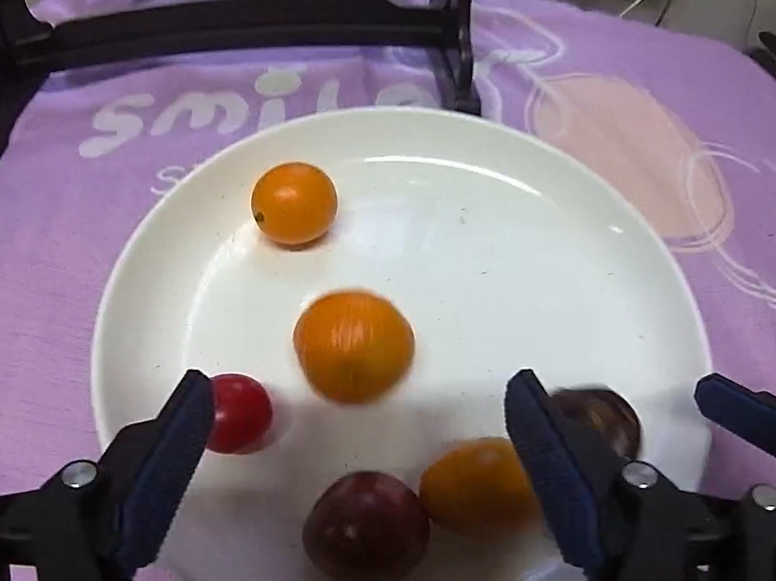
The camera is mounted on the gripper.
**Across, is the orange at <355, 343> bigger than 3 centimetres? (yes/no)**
Yes.

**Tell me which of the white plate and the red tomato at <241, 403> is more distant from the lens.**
white plate

